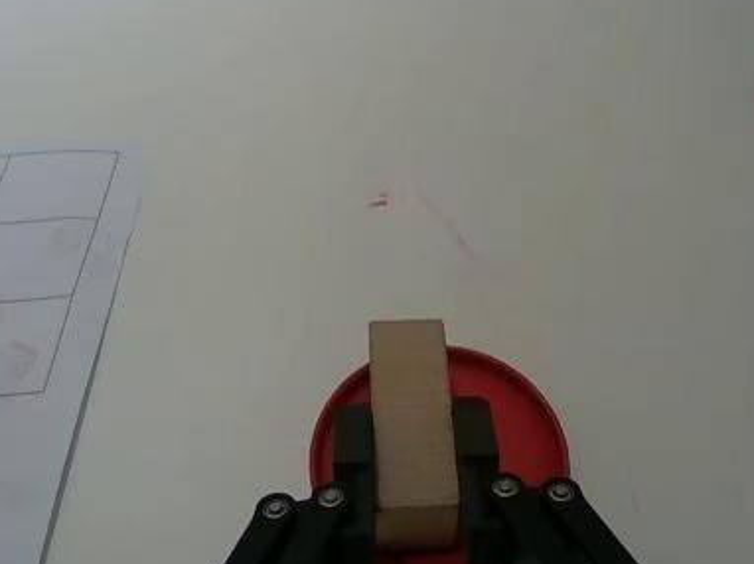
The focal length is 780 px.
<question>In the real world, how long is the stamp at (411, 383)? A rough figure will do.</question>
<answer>49 millimetres</answer>
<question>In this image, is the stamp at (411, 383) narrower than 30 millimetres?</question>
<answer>Yes</answer>
